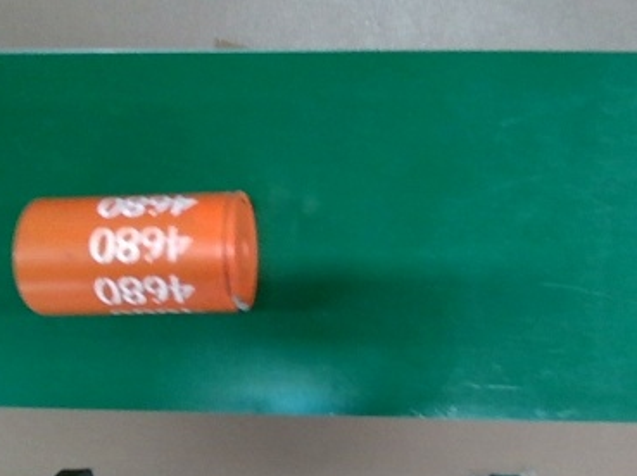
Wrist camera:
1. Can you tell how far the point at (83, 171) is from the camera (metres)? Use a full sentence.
In this image, the depth of the point at (83, 171) is roughly 0.272 m.
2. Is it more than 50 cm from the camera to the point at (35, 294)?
no
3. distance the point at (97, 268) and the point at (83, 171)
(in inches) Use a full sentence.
In the real scene, the point at (97, 268) and the point at (83, 171) are separated by 3.1 in, point to point.
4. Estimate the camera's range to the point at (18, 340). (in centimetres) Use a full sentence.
In camera coordinates, the point at (18, 340) has a depth of 28.2 cm.
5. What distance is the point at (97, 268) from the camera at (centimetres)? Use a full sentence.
In this image, the depth of the point at (97, 268) is roughly 20.7 cm.
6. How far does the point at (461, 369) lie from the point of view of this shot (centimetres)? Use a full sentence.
In camera coordinates, the point at (461, 369) has a depth of 27.0 cm.
